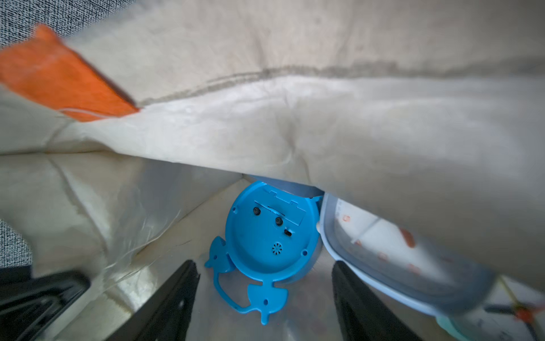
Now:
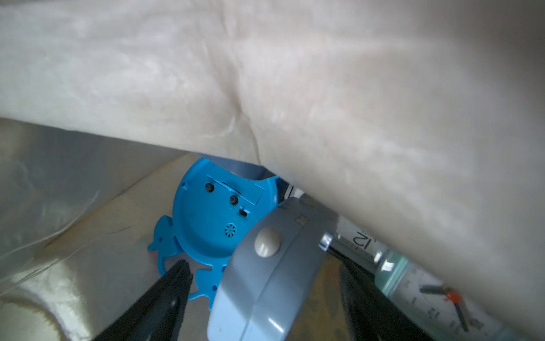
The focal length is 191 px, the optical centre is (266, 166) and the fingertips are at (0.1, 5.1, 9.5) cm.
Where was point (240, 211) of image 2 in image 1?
[285, 231]
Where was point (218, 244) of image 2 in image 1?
[267, 261]
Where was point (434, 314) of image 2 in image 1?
[506, 339]
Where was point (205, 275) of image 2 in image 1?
[256, 290]
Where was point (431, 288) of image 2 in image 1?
[497, 307]
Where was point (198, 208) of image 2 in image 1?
[247, 229]
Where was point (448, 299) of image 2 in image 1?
[517, 318]
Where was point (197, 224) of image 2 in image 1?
[247, 243]
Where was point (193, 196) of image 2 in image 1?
[242, 219]
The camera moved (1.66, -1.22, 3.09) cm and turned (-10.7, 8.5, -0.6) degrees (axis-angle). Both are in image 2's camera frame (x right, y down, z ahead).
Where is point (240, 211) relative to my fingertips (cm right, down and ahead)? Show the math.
In image 1: (285, 231)
Lens distortion: small
Without the rotation = (285, 231) rotated by (10.7, -8.5, 0.6) degrees = (256, 193)
Parallax in y = 193 - 211 = -18 px
Pixels from centre = 193 - 166 = 27 px
Depth = (focal length * move down - pixels from centre * move ahead) / parallax = (191 * (-1.22) - 27 * 3.09) / (-18) = (-233.02 - 83.43) / (-18) = -316.45 / (-18) = 17.6 cm
Right of the camera ~ -2.3 cm
Down from the camera ~ 3.9 cm
Offset = (right, down, depth) - fingertips = (-2.3, 3.9, 17.6) - (0.1, 5.1, 9.5) = (-2.4, -1.2, 8.1) cm
Between the fingers? no
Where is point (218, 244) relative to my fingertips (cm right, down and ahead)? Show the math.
In image 1: (267, 261)
Lens distortion: small
Without the rotation = (267, 261) rotated by (10.7, -8.5, 0.6) degrees = (239, 220)
Parallax in y = 220 - 244 = -24 px
Pixels from centre = 220 - 166 = 54 px
Depth = (focal length * move down - pixels from centre * move ahead) / parallax = (191 * (-1.22) - 54 * 3.09) / (-24) = (-233.02 - 166.86) / (-24) = -399.88 / (-24) = 16.7 cm
Right of the camera ~ -4.2 cm
Down from the camera ~ 6.4 cm
Offset = (right, down, depth) - fingertips = (-4.2, 6.4, 16.7) - (0.1, 5.1, 9.5) = (-4.3, 1.3, 7.2) cm
Between the fingers? no
